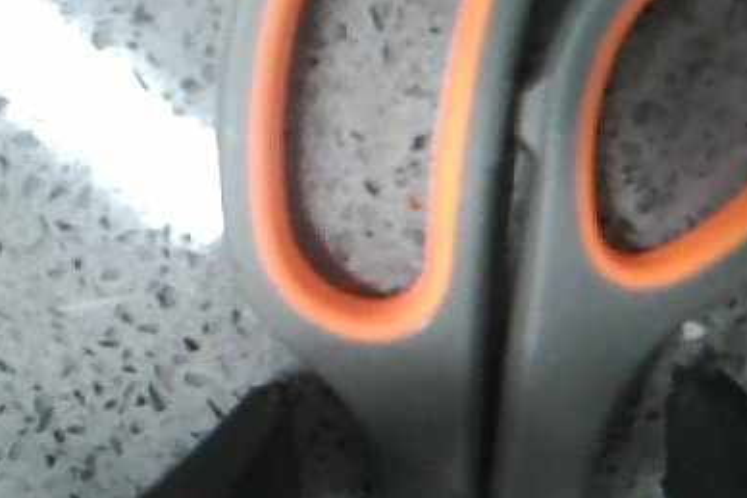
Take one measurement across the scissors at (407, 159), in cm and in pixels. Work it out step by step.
Actual size ≈ 6.4 cm
Endpoints: (229, 44), (670, 329)
Apparent size = sqrt((670 - 229)^2 + (329 - 44)^2) = 525 px
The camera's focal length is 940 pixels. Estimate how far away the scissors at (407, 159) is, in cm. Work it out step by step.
Distance = focal length * actual size / apparent size = 940 * 6.4 / 525 = 11.5 cm
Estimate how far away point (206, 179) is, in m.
0.120
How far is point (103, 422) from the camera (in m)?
0.124
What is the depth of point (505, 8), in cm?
11.0
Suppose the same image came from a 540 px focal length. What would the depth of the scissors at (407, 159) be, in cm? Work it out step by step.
Distance = focal length * actual size / apparent size = 540 * 6.4 / 525 = 6.6 cm
